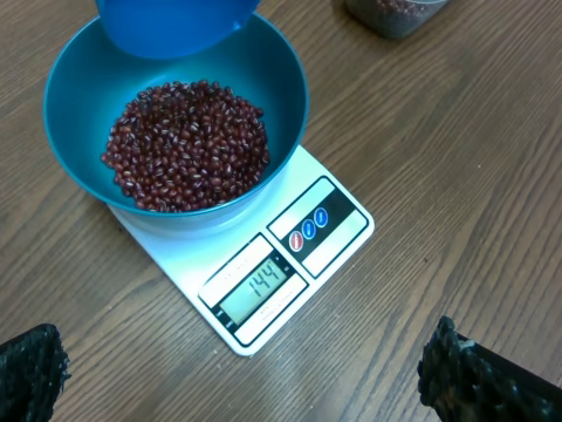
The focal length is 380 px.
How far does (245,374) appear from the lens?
280 mm

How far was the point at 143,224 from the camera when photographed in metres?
0.268

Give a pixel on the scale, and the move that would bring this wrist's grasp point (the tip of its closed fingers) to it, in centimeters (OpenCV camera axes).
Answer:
(326, 217), offset (4.4, -2.9, 21.7)

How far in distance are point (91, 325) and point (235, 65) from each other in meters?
0.232

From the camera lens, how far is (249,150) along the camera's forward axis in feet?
0.928

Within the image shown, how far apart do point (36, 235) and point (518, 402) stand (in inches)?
13.07

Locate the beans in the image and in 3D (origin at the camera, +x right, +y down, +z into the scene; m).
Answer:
[185, 141], at (-0.070, -0.051, 0.273)

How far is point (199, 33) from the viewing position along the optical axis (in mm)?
214

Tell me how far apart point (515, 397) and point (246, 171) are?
0.748 feet

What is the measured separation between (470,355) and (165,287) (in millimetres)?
250

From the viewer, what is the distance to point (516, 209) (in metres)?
0.355

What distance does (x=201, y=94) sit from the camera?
296 mm

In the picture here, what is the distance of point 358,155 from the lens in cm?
35.6

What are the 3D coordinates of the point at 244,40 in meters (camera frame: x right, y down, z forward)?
(-0.028, -0.128, 0.284)

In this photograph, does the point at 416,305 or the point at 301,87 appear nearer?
the point at 301,87

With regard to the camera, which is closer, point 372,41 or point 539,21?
point 372,41

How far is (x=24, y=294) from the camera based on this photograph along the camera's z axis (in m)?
0.279

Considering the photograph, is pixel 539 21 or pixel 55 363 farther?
pixel 539 21

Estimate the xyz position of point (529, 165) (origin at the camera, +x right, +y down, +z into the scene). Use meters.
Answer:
(0.232, -0.042, 0.372)
